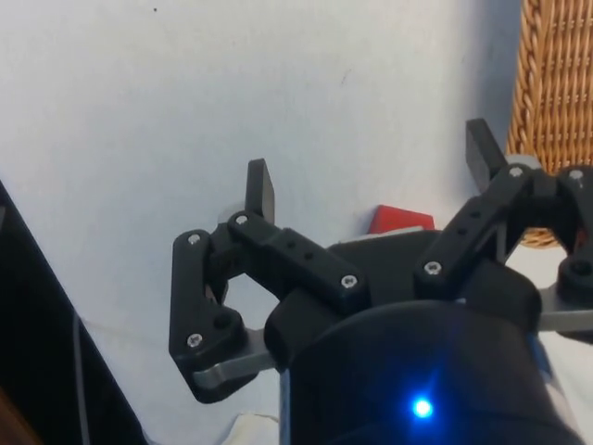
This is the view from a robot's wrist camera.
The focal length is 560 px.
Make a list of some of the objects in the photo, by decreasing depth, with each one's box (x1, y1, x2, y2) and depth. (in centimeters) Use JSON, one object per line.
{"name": "white cloth", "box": [508, 247, 593, 444], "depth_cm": 58.7}
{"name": "red block", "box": [368, 205, 435, 234], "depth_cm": 46.7}
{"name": "brown wicker basket", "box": [506, 0, 593, 248], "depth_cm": 39.7}

